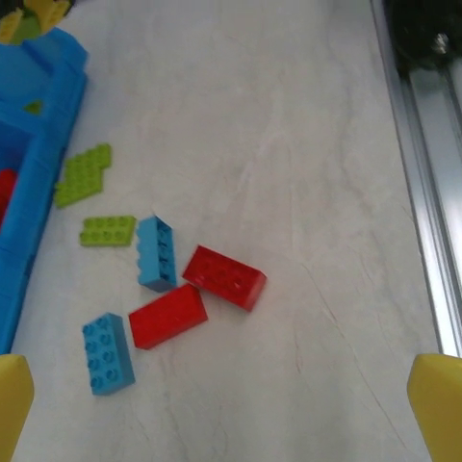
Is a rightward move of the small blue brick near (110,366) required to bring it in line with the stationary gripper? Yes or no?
yes

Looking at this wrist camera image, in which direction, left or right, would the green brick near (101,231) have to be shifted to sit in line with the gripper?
right

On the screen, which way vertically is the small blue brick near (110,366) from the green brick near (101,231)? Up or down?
down

